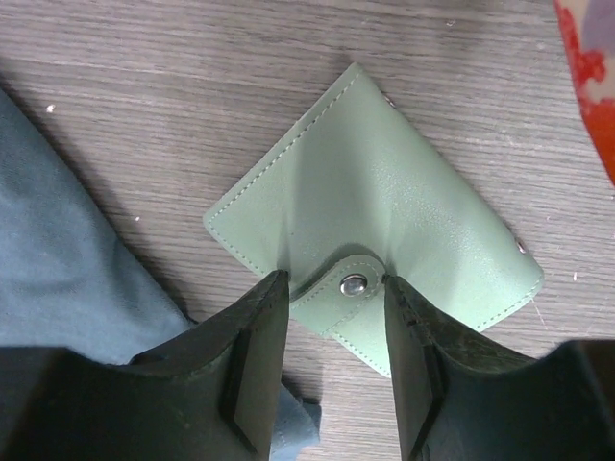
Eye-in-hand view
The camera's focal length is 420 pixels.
<question>what depth is pixel [347, 346] at</question>
<answer>17.1 cm.</answer>
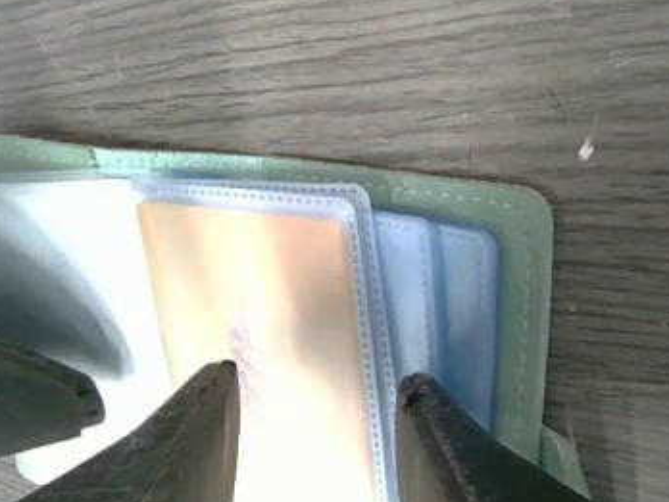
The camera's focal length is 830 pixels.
<question>what depth is pixel [464, 81] at</question>
<answer>13.2 cm.</answer>
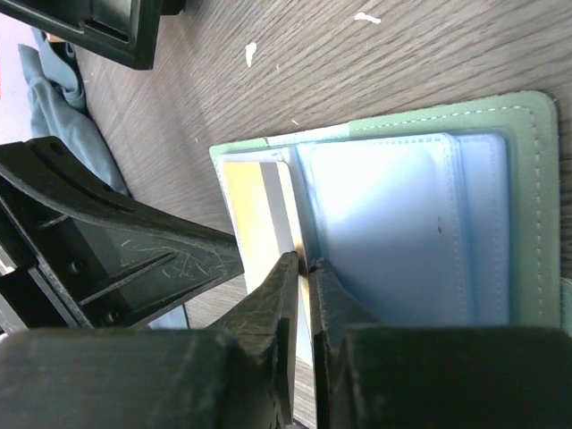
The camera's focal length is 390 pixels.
<question>what depth is pixel [53, 104] at</question>
<answer>45.3 cm.</answer>
